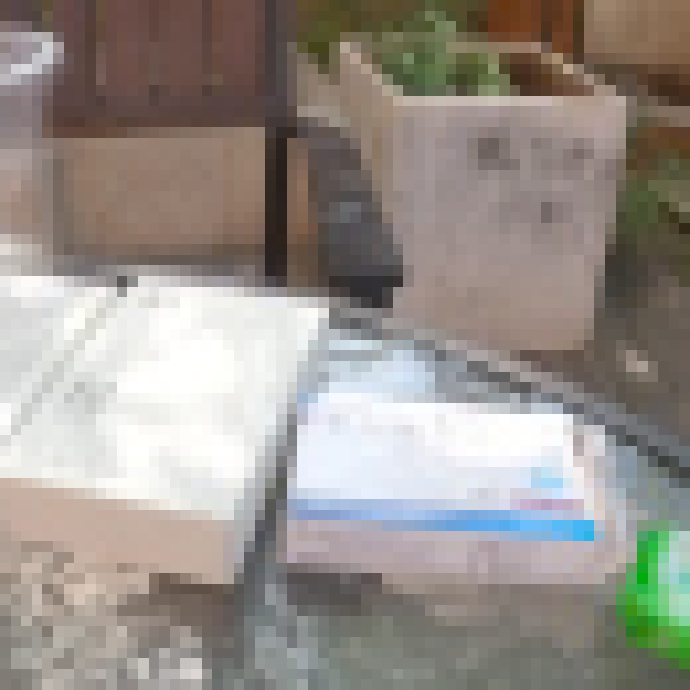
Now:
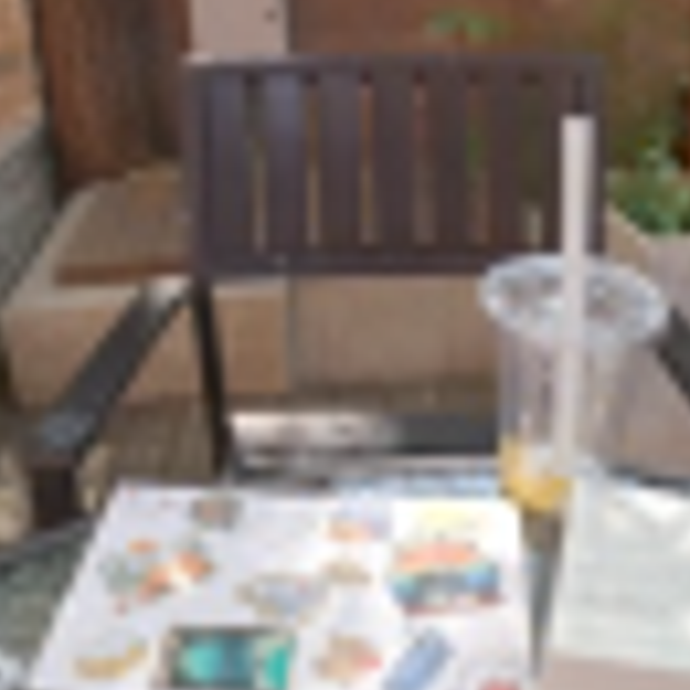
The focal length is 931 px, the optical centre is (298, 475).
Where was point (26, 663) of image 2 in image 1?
out of view
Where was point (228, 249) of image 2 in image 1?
out of view
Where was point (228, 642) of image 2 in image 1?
out of view
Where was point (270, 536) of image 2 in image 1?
out of view
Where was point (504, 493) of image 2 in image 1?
out of view
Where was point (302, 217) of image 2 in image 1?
out of view
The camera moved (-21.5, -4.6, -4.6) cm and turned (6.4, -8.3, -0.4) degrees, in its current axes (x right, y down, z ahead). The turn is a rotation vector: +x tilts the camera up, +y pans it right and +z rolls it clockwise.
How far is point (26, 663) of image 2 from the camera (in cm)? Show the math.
Match in image 1: out of view, so can't triangulate
Depth by eye ~ 38.6 cm
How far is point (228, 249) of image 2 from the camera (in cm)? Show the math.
Match in image 1: out of view, so can't triangulate
Depth by eye ~ 103.7 cm
